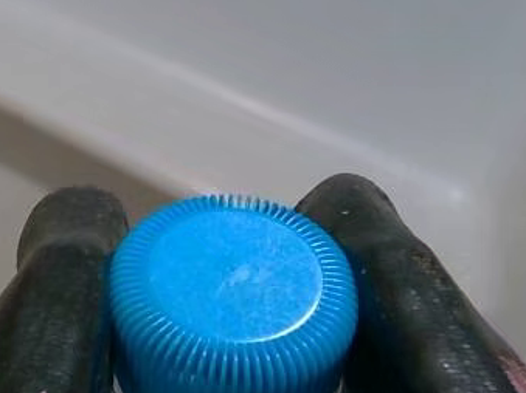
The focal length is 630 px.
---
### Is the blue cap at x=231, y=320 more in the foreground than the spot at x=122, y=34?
yes

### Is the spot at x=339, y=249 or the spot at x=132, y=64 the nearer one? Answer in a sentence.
The spot at x=339, y=249 is closer.

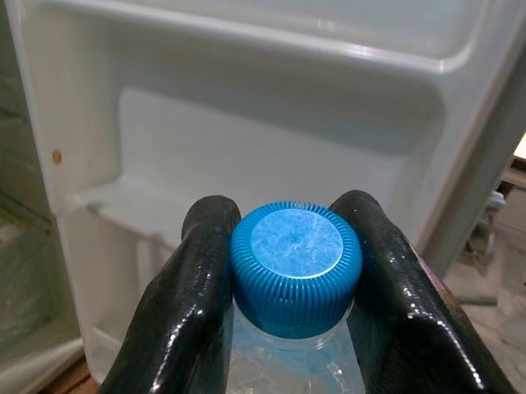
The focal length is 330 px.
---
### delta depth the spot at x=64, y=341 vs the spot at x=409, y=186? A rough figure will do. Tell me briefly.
Around 14 inches, I think.

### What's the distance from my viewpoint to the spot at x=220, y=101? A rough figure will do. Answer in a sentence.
I'd estimate 12 inches.

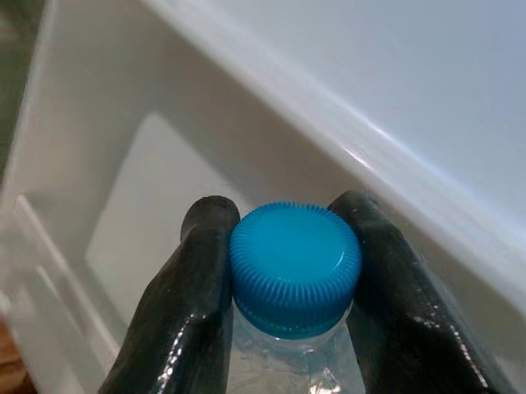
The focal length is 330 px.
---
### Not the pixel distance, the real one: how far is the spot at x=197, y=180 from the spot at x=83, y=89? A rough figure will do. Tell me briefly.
Somewhere around 5 inches.

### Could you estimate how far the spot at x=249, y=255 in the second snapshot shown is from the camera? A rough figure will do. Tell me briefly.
3 inches from the camera.

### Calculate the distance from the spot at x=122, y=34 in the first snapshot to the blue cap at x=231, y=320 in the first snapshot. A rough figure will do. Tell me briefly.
Close to 8 inches.

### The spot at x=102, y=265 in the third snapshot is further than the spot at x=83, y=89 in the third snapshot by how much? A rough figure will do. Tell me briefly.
Approximately 3 inches.

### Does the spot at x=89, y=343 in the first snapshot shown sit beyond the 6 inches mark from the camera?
no

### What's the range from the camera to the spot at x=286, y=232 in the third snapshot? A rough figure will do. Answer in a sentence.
The spot at x=286, y=232 in the third snapshot sits about 3 inches away.

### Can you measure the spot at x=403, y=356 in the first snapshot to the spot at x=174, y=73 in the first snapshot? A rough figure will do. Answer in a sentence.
They're about 8 inches apart.

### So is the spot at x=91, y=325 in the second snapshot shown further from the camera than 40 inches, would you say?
no

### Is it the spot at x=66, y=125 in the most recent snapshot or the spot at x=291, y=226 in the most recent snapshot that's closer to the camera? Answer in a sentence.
It looks like the spot at x=291, y=226 in the most recent snapshot is nearer.

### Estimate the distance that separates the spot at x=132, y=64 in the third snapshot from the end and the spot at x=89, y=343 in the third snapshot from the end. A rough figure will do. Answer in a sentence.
I get 8 inches.

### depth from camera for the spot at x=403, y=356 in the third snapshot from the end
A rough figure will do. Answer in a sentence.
It's 3 inches away.

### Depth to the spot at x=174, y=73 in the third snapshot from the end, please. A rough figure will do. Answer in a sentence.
It's about 10 inches away.

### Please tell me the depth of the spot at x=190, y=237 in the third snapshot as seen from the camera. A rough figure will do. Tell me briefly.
Somewhere near 3 inches.

